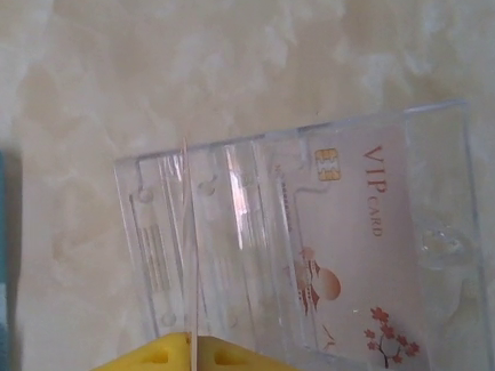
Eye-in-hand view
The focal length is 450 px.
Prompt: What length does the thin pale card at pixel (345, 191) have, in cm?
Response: That's around 8.3cm.

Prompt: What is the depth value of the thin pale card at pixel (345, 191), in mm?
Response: Roughly 155mm.

